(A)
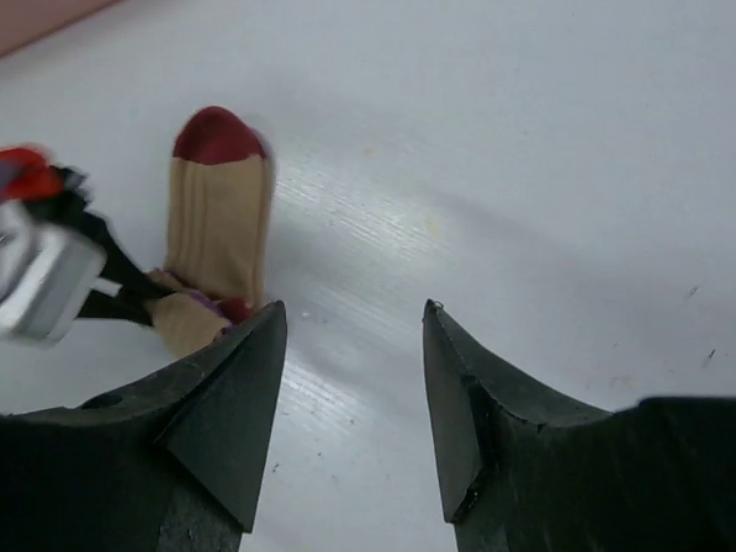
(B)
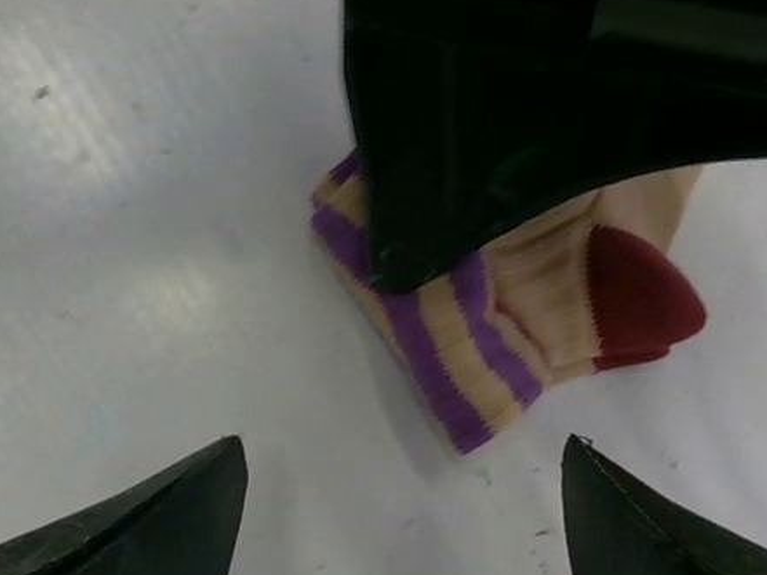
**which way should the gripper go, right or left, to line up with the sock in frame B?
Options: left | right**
right

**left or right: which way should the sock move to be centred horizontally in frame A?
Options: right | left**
right

